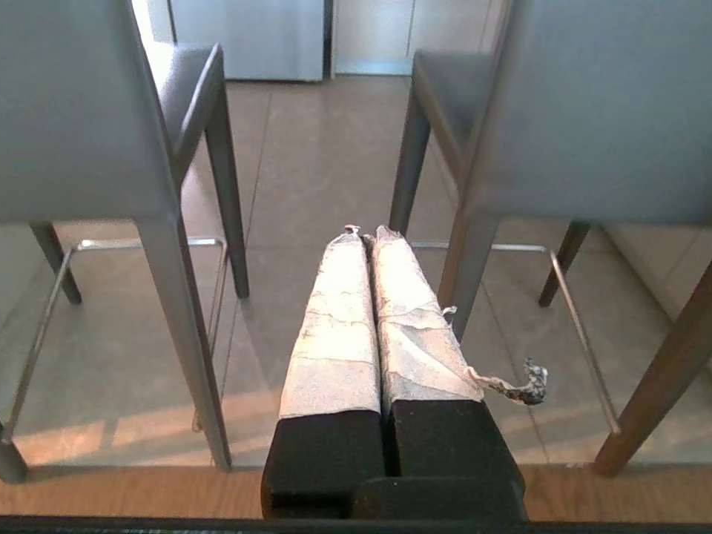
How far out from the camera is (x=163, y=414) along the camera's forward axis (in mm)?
866

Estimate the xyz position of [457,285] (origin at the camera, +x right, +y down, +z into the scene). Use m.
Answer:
(0.117, 0.021, 0.570)

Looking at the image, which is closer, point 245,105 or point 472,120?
point 472,120

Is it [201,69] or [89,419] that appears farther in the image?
[89,419]

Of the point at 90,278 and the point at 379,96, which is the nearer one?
the point at 90,278

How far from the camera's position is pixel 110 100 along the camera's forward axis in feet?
1.23

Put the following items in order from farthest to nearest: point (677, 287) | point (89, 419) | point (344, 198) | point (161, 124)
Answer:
point (344, 198) → point (677, 287) → point (89, 419) → point (161, 124)

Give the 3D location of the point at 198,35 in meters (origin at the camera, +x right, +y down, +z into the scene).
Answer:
(-0.640, -0.938, 1.912)

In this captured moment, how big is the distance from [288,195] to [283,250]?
254mm

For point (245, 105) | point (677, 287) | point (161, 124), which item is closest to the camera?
point (161, 124)

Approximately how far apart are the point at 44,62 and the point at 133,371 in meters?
0.72

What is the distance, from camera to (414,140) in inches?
33.55

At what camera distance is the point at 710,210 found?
0.50 m

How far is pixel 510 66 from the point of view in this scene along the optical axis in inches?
16.03

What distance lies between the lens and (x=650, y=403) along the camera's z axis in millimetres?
729

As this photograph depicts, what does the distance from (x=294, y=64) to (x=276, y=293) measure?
1.28 metres

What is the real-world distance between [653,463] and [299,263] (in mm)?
832

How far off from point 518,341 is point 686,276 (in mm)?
362

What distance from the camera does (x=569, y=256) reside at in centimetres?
105.4

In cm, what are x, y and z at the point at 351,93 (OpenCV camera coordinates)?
(-2.0, -72.6, 201.8)

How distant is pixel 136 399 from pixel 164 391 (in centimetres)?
5.1

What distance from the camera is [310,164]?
61.89 inches

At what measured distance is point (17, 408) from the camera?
2.368 ft
